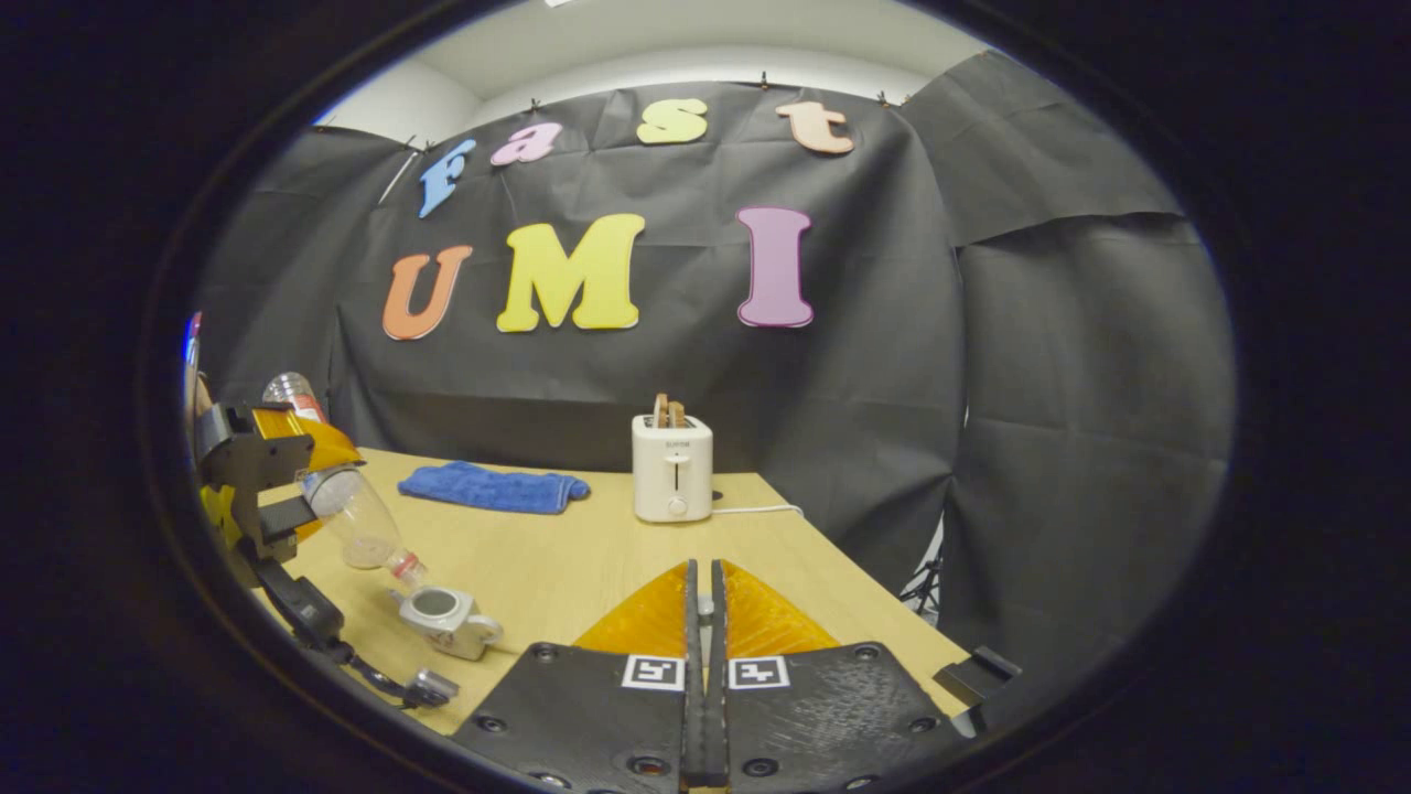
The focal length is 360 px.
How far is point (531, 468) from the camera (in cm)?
77.7
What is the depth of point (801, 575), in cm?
38.0
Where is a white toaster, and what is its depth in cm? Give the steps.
Position in the image: (674, 450)
Endpoints: (633, 468), (712, 468)
Apparent size = 712 - 633 = 79 px
Physical size ≈ 12.0 cm
Depth = focal length × physical size / apparent size = 360 × 12.0 / 79 = 54.7 cm
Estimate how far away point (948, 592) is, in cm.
59.1
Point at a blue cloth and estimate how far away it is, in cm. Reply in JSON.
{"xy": [463, 483], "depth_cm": 56.4}
